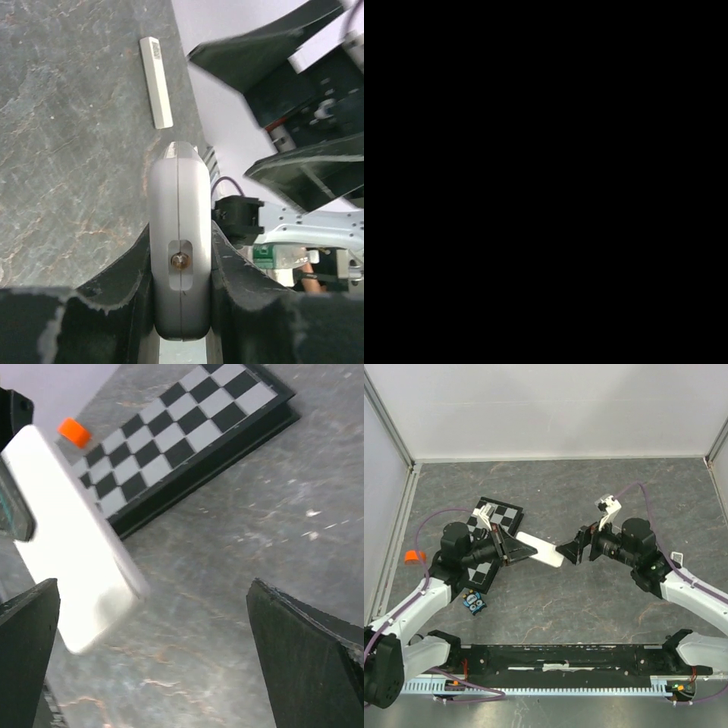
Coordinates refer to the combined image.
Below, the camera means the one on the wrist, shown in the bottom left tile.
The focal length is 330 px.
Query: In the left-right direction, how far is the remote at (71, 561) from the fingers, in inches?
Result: left: 1.7 inches
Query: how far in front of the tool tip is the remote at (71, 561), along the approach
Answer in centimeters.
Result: about 2.4 centimeters
